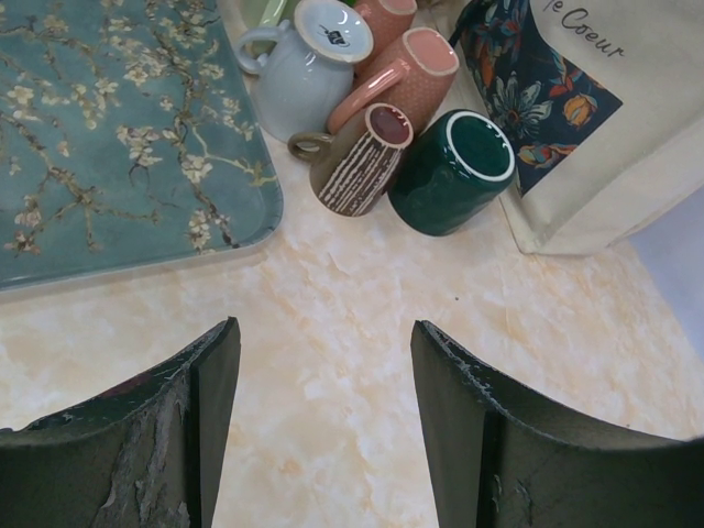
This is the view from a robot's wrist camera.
In the real scene, pixel (228,164) and pixel (216,95) are separated by 0.069 m, point to point.
When pixel (347,24) and pixel (504,387) are compared by camera distance, the farther is pixel (347,24).
From the lens, pixel (228,164) is about 0.384 m away.
The straight-line distance between pixel (347,24) and pixel (504,387) is 0.358 m.
Looking through the camera, pixel (216,95) is about 0.405 m away.
Seen from the camera, pixel (359,47) lies at a depth of 0.374 m.
Going straight from pixel (373,176) to pixel (359,47) covers 0.102 m.
